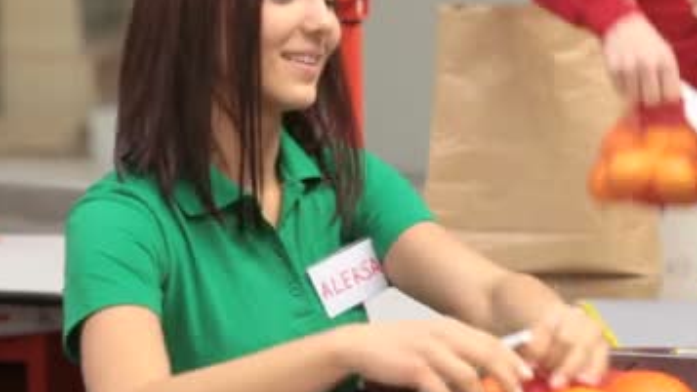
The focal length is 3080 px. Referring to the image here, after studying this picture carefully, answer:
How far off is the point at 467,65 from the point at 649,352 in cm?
176

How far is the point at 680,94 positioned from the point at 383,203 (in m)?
0.74

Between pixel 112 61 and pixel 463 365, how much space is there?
7899mm

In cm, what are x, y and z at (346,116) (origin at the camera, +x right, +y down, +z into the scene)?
(0, -8, 315)

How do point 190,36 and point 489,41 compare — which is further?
point 489,41

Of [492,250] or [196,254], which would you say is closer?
[196,254]

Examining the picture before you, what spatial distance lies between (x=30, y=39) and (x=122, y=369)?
7603mm

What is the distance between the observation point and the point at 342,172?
312 cm

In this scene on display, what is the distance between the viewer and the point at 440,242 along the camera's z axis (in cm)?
315

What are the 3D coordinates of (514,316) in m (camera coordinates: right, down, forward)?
(0.16, 0.12, 2.95)

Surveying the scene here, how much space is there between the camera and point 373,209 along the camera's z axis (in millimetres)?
3171

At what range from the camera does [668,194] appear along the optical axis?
3.46 meters

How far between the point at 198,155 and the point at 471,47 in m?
2.10

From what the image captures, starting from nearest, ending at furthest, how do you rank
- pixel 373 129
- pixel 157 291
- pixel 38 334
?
1. pixel 157 291
2. pixel 38 334
3. pixel 373 129

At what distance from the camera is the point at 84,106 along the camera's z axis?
10.2 metres

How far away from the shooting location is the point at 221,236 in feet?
9.52

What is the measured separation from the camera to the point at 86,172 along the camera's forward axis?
9.70 metres

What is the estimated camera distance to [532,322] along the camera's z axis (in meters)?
2.91

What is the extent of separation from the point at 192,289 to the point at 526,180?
6.95ft

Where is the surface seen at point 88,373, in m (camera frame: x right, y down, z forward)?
(-0.22, 0.15, 2.61)

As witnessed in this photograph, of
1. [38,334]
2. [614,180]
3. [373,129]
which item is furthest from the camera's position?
[373,129]

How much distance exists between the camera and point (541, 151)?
16.2 feet

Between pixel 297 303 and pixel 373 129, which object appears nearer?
pixel 297 303
